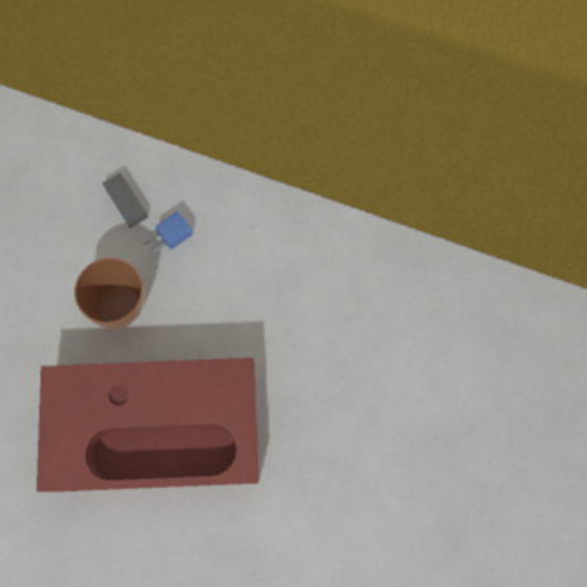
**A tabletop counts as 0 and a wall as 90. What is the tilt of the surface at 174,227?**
2°

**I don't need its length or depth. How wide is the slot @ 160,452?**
4.5 cm

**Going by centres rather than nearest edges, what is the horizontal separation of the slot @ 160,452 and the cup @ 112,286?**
15.4 cm

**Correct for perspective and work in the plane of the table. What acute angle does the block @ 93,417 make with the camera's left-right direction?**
3°

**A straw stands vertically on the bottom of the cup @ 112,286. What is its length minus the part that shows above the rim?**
5.7 cm

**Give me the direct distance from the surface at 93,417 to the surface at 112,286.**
14.2 cm

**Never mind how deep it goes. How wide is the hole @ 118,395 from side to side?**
1.8 cm

